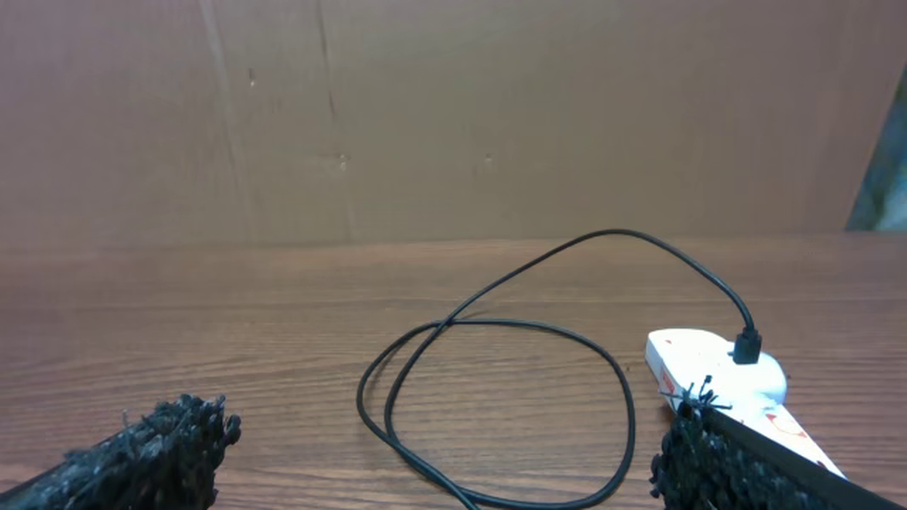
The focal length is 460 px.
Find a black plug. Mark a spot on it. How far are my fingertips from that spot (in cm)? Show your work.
Where the fingertips would meet: pixel (448, 421), depth ~ 9.5 cm
Black plug: pixel (747, 346), depth ~ 28.7 cm
Forward = object depth - fingertip depth = 28.7 - 9.5 = 19.2 cm
Right of the fingertips ~ 18.8 cm
Down from the fingertips ~ 2.4 cm
Total distance = sqrt(forward**2 + right**2 + down**2) = sqrt(19.2**2 + 18.8**2 + 2.4**2) = 27.0 cm
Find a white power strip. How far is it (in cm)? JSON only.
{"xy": [688, 353], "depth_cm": 31.9}
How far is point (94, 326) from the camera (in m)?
0.487
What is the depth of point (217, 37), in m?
0.558
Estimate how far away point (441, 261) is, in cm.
58.2
